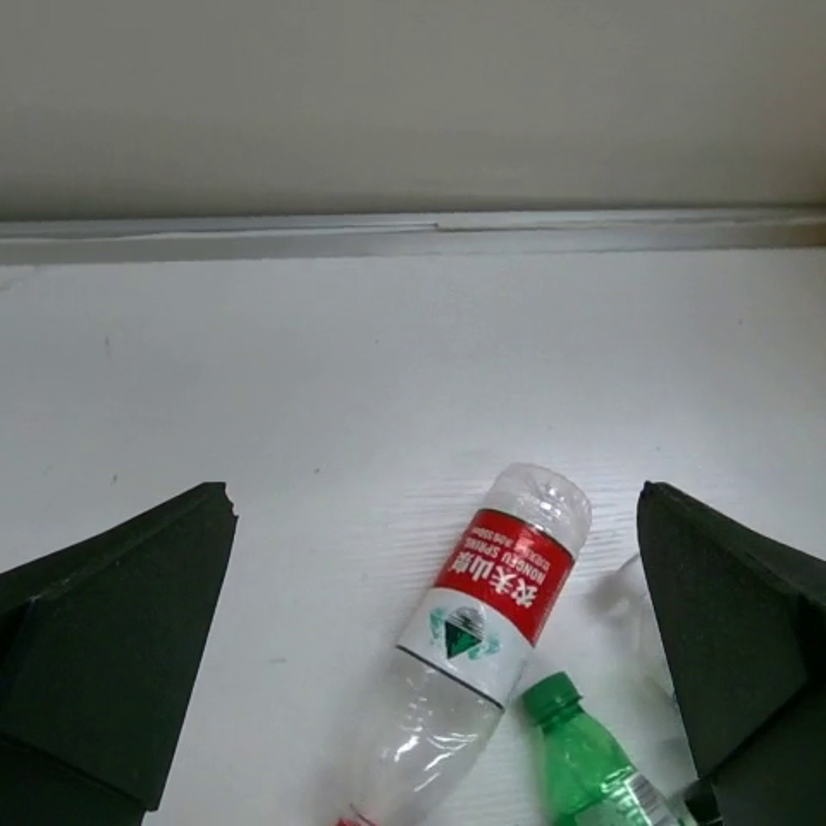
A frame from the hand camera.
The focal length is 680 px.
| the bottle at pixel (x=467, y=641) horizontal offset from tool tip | Right: 1.0 centimetres |
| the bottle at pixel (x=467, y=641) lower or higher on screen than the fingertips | Lower |
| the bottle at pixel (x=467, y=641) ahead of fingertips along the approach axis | 4.7 centimetres |
